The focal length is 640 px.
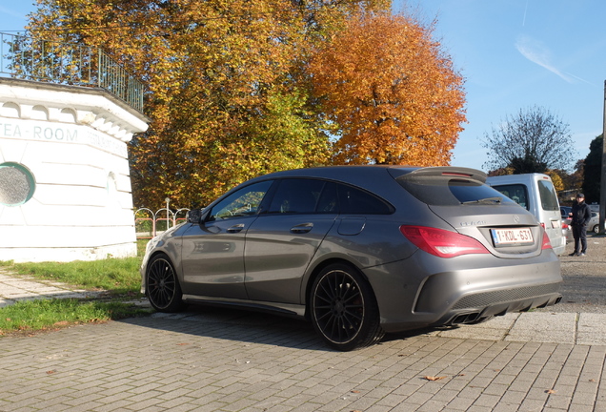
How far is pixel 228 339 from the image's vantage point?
20.5 ft

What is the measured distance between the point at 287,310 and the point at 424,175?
1813mm

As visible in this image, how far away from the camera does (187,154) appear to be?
28703 millimetres

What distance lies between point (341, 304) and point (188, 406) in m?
1.91

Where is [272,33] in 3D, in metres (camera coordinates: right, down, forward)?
(-1.37, -7.63, 28.36)

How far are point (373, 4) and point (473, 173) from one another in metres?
30.1

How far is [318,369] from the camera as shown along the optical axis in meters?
4.96

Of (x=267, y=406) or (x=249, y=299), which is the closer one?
(x=267, y=406)

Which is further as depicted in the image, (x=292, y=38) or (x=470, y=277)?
(x=292, y=38)

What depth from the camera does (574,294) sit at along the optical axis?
9.52 m

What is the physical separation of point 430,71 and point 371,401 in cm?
2804

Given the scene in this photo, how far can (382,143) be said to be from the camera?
29.3 meters

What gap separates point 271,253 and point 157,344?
4.49 ft

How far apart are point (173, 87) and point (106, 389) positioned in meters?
22.4

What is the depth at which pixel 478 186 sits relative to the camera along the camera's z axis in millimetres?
6000

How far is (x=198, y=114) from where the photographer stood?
26.6m

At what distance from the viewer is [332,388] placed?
4.41 m

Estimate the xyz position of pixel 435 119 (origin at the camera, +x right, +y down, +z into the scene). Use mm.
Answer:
(6378, -4138, 30656)

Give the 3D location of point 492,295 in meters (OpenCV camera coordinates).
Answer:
(1.54, 0.73, 5.21)

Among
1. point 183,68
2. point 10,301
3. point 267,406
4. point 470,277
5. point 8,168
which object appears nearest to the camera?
point 267,406

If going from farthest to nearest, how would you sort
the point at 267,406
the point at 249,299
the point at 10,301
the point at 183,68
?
the point at 183,68
the point at 10,301
the point at 249,299
the point at 267,406

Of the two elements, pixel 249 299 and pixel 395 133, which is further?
pixel 395 133

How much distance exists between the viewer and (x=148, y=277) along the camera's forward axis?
796 cm
